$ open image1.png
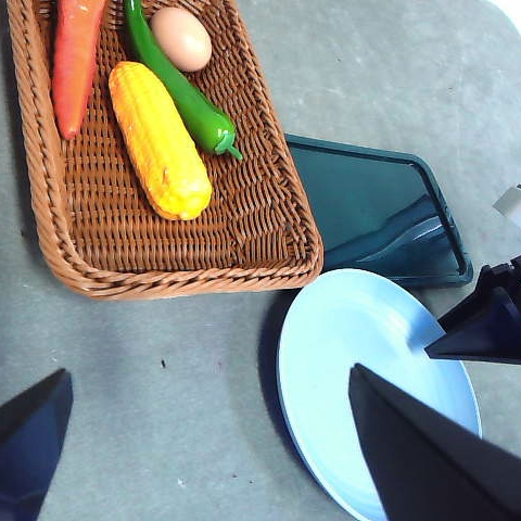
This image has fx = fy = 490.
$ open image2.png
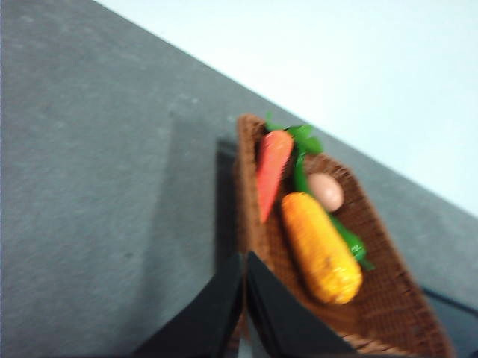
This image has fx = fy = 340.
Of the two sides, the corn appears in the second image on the right.
